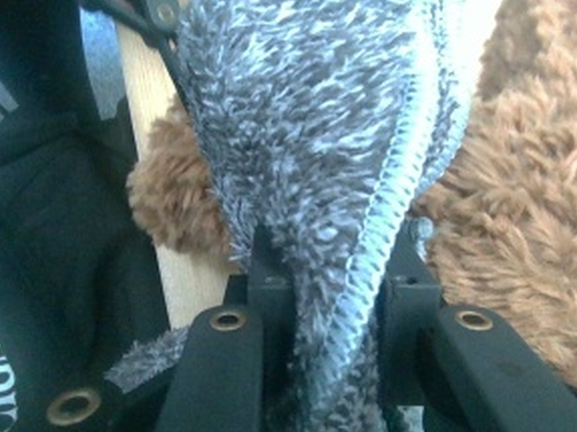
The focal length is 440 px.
1. Range to the fuzzy grey knitted cloth at (x=332, y=135)? Use a full sentence.
Looking through the camera, the fuzzy grey knitted cloth at (x=332, y=135) is about 3.3 in away.
2. Please tell me the depth of the spot at (x=340, y=33) as seen from the camera. Use a full sentence.
Measured from the camera, the spot at (x=340, y=33) is 3.4 in away.
3. Distance between the spot at (x=391, y=11) and the fuzzy grey knitted cloth at (x=332, y=135) please
Use a full sentence.
The vector from the spot at (x=391, y=11) to the fuzzy grey knitted cloth at (x=332, y=135) has a length of 1.1 in.
4. At what distance from the camera does the spot at (x=206, y=93) appear? Tell me briefly.
The spot at (x=206, y=93) is at a depth of 3.7 in.
5. Report the depth value at the spot at (x=521, y=346). Use a full sentence.
The spot at (x=521, y=346) appears at a camera distance of 2.6 in.
6. Depth reading at the spot at (x=395, y=262)? Use a full sentence.
Measured from the camera, the spot at (x=395, y=262) is 3.2 in away.
7. the depth at the spot at (x=342, y=290)? Use a full sentence.
The camera sees the spot at (x=342, y=290) at a depth of 2.9 in.
8. Need depth of the spot at (x=391, y=11) from the camera. Use a full sentence.
From the viewpoint of this photo, the spot at (x=391, y=11) is 3.4 in away.
